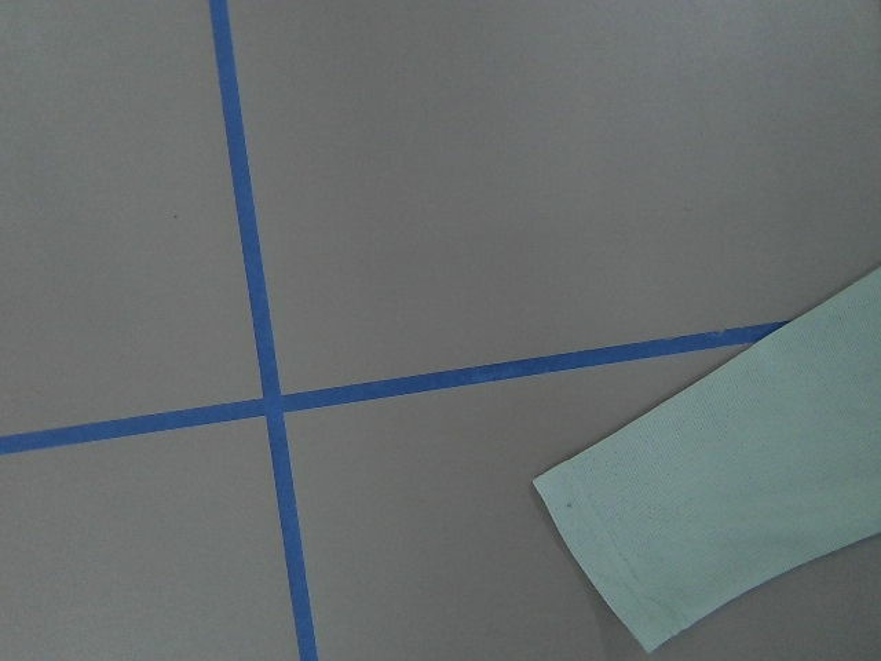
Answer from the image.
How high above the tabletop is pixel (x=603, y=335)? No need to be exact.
0mm.
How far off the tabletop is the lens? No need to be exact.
369mm.
